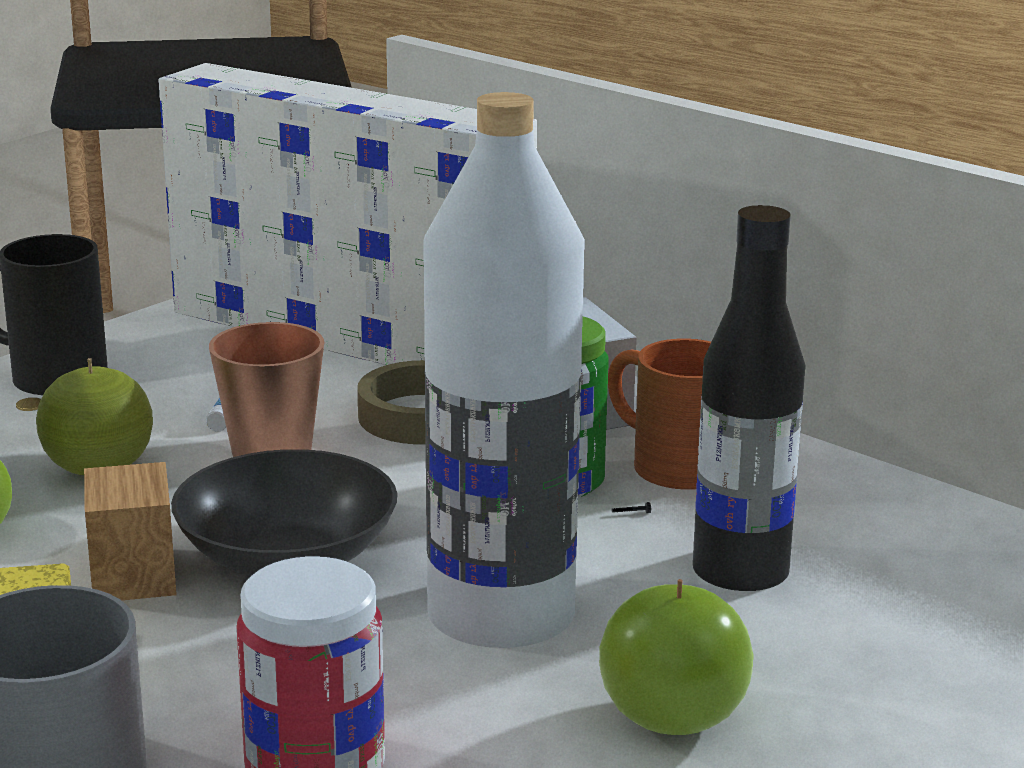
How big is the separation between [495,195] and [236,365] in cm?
32.3

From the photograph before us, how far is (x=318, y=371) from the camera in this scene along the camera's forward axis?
128.6cm

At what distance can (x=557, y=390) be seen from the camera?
3.397 feet

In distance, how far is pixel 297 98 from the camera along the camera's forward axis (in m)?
1.43

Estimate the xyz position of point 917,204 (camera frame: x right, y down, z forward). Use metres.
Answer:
(0.298, -0.132, 1.393)

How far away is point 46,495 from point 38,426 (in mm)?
46

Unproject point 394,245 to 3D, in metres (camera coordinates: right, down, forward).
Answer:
(-0.088, -0.104, 1.416)

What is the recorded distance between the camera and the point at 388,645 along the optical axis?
108.9cm

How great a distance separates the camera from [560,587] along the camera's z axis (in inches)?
42.93

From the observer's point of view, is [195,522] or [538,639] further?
[195,522]

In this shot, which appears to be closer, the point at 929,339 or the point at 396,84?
the point at 929,339

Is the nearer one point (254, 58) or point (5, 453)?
point (5, 453)

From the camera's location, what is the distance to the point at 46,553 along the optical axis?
1185mm

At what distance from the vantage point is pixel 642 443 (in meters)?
1.28

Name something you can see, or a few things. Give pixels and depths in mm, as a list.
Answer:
- box (306,203): 1445 mm

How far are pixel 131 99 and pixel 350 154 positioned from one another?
1.44 m

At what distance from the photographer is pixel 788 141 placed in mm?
1452

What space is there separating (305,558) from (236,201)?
577 mm
